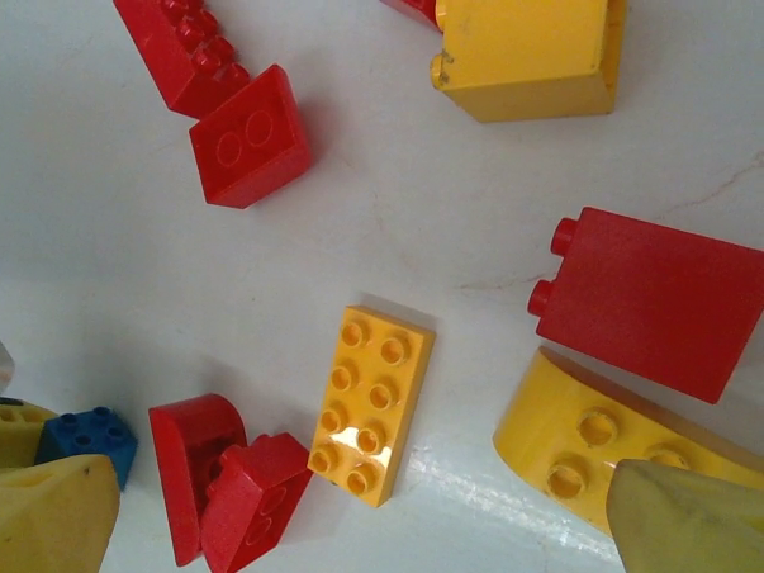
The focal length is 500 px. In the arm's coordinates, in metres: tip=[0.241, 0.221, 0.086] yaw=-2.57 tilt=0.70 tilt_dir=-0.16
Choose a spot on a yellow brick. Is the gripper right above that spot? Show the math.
Yellow brick: pixel (570, 424)
Spot straight below the gripper: (487, 406)
Gap right in the image ≈ 0.028 m
Gap up in the image ≈ 0.002 m
Image right, in the arm's axes = (cos(yaw), sin(yaw)) = (cos(-2.57), sin(-2.57)) = (-0.841, -0.541)
Image up, in the arm's axes = (-sin(yaw), cos(yaw)) = (0.541, -0.841)
Move = gap right × image right + gap up × image up = 0.028 × (-0.841, -0.541) + 0.002 × (0.541, -0.841) = (-0.022, -0.017) m
Goal = tip + move = (0.241, 0.221) + (-0.022, -0.017) = (0.219, 0.204) m
Length of the move = √((-0.022)² + (-0.017)²) = 0.028 m
Lined up (within 0.02 m)? 0.028 ≥ 0.02, so no
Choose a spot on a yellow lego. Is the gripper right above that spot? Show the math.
Yellow lego: pixel (382, 351)
Spot straight below the gripper: (487, 406)
Gap right in the image ≈ -0.031 m
Gap up in the image ≈ 0.016 m
Image right, in the arm's axes = (cos(yaw), sin(yaw)) = (cos(-2.57), sin(-2.57)) = (-0.841, -0.541)
Image up, in the arm's axes = (-sin(yaw), cos(yaw)) = (0.541, -0.841)
Move = gap right × image right + gap up × image up = -0.031 × (-0.841, -0.541) + 0.016 × (0.541, -0.841) = (0.035, 0.003) m
Goal = tip + move = (0.241, 0.221) + (0.035, 0.003) = (0.276, 0.224) m
Length of the move = √(0.035² + 0.003²) = 0.035 m
Lined up (within 0.02 m)? 0.035 ≥ 0.02, so no
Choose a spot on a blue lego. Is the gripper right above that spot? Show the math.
Blue lego: pixel (98, 431)
Spot straight below the gripper: (487, 406)
Gap right in the image ≈ -0.192 m
Gap up in the image ≈ -0.036 m
Image right, in the arm's axes = (cos(yaw), sin(yaw)) = (cos(-2.57), sin(-2.57)) = (-0.841, -0.541)
Image up, in the arm's axes = (-sin(yaw), cos(yaw)) = (0.541, -0.841)
Move = gap right × image right + gap up × image up = -0.192 × (-0.841, -0.541) + (-0.036) × (0.541, -0.841) = (0.142, 0.134) m
Goal = tip + move = (0.241, 0.221) + (0.142, 0.134) = (0.383, 0.355) m
Length of the move = √(0.142² + 0.134²) = 0.195 m
Lined up (within 0.02 m)? 0.195 ≥ 0.02, so no
